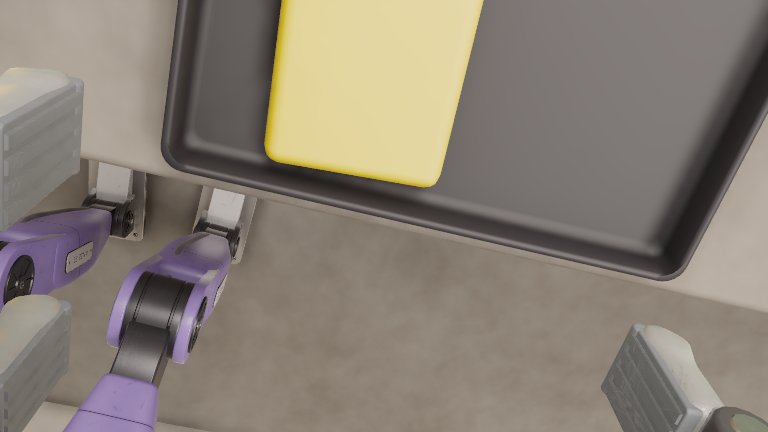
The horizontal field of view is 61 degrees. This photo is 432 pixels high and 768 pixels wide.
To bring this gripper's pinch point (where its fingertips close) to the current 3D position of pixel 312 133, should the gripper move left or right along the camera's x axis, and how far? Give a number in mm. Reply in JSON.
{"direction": "left", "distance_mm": 29}

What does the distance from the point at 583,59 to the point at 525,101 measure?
34mm

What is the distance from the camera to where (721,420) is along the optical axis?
0.127 m

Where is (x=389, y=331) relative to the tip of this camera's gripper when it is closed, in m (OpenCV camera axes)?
(0.017, 0.217, 1.187)

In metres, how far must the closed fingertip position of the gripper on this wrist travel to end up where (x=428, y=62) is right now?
0.176

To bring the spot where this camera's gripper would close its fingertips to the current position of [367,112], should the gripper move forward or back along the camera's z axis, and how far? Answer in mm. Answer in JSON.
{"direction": "forward", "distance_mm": 158}

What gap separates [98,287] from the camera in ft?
4.215

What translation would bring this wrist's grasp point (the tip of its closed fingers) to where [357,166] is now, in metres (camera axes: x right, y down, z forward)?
(-0.007, -0.044, 0.170)

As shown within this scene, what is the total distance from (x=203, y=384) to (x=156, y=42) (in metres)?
1.189

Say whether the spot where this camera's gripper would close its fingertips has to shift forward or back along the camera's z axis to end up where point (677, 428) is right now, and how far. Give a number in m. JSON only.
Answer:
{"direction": "back", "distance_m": 0.022}

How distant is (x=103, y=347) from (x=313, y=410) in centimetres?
45.7

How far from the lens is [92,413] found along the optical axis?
0.647m

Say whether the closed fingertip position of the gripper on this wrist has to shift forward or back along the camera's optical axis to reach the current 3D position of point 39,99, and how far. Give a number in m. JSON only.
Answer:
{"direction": "back", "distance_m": 0.037}

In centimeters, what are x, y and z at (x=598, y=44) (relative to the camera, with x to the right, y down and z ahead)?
(10.5, -8.4, 32.1)

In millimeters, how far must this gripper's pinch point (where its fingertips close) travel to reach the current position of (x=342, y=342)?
1224

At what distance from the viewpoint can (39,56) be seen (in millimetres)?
324

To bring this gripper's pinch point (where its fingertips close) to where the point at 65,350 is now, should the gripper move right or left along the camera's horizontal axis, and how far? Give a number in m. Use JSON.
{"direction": "left", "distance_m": 0.069}

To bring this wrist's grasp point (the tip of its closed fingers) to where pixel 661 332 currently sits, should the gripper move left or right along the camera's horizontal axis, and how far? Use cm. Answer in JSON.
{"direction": "right", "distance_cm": 7.0}

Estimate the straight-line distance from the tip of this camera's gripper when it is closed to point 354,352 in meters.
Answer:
1.238

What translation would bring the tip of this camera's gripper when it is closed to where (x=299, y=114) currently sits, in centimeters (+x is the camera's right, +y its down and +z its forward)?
(-3.4, -6.7, 15.8)
